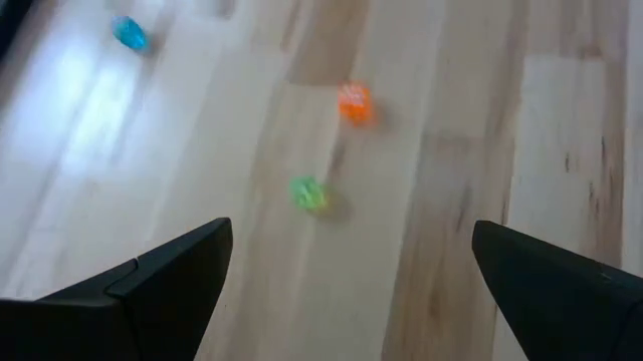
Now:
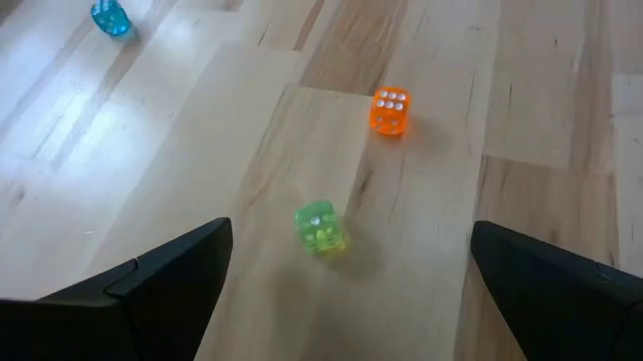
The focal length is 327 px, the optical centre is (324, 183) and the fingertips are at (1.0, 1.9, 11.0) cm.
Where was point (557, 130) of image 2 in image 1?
[479, 106]
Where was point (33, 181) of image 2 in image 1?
[99, 174]
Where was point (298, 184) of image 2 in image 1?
[290, 163]
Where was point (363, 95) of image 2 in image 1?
[336, 87]
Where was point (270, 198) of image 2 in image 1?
[272, 177]
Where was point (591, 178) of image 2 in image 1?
[499, 143]
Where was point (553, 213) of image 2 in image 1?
[468, 173]
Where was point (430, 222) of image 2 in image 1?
[383, 185]
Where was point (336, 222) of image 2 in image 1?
[317, 189]
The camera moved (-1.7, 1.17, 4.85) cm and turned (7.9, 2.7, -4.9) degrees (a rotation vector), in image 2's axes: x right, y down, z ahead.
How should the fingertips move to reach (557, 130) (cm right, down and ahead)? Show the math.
Match in image 1: (479, 106)
Lens distortion: small
Without the rotation = (479, 106) rotated by (-7.9, -2.7, 4.9) degrees = (462, 166)
Parallax in x = 462 - 557 = -95 px
Pixels from centre = 462 - 324 = 138 px
Depth = (focal length * move right - pixels from centre * move ahead) / parallax = (327 * (-1.7) - 138 * 4.85) / (-95) = (-555.9 - 669.3) / (-95) = -1225.2 / (-95) = 12.9 cm
Right of the camera ~ 9.4 cm
Down from the camera ~ -2.1 cm
From the fingertips = (right, down, depth) - fingertips = (9.4, -2.1, 12.9) - (1.0, 1.9, 11.0) = (8.4, -4.0, 1.9) cm
If I closed now, would that point be between the fingertips? no
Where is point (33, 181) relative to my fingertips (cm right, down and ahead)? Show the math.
Match in image 1: (99, 174)
Lens distortion: small
Without the rotation = (99, 174) rotated by (-7.9, -2.7, 4.9) degrees = (75, 199)
Parallax in x = 75 - 33 = 42 px
Pixels from centre = 75 - 324 = -249 px
Depth = (focal length * move right - pixels from centre * move ahead) / parallax = (327 * (-1.7) - (-249) * 4.85) / 42 = (-555.9 - (-1207.65)) / 42 = 651.75 / 42 = 15.5 cm
Right of the camera ~ -14.0 cm
Down from the camera ~ -0.1 cm
From the fingertips = (right, down, depth) - fingertips = (-14.0, -0.1, 15.5) - (1.0, 1.9, 11.0) = (-15.0, -2.0, 4.5) cm
If I closed now, would that point be between the fingertips? no
